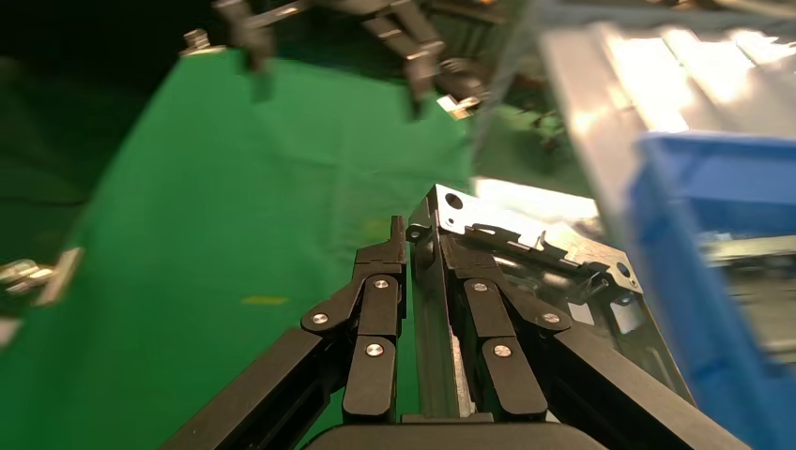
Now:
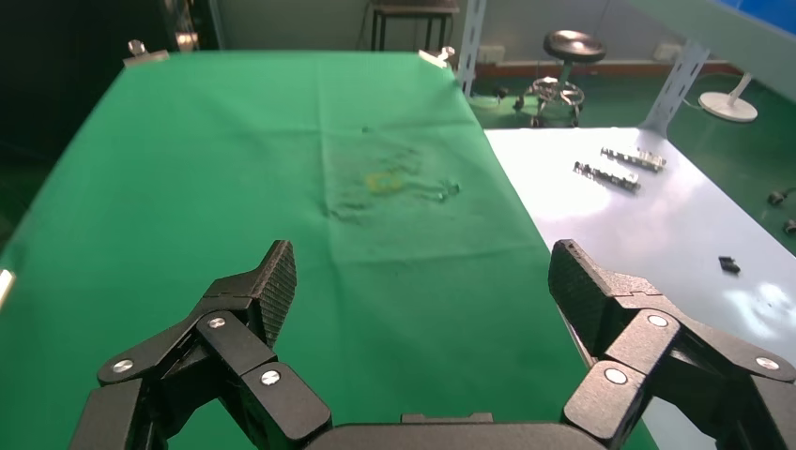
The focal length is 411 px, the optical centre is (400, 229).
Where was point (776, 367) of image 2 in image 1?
on the gripper
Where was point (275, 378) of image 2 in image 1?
on the gripper
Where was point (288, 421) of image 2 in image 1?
on the gripper
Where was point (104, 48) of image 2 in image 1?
out of view
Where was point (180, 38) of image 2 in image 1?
out of view
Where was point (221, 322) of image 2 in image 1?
on the gripper
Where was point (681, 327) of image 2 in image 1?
on the gripper
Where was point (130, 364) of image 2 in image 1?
on the gripper
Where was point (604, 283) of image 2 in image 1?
on the gripper
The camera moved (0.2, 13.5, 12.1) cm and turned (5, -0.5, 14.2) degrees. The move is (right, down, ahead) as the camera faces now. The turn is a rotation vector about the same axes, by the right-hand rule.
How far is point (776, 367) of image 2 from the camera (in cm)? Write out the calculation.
Match in image 1: it moves with the camera, so can't triangulate
Depth by eye ≈ 8.6 cm
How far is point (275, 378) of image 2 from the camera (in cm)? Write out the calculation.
Match in image 1: it moves with the camera, so can't triangulate
Depth by eye ≈ 8.2 cm
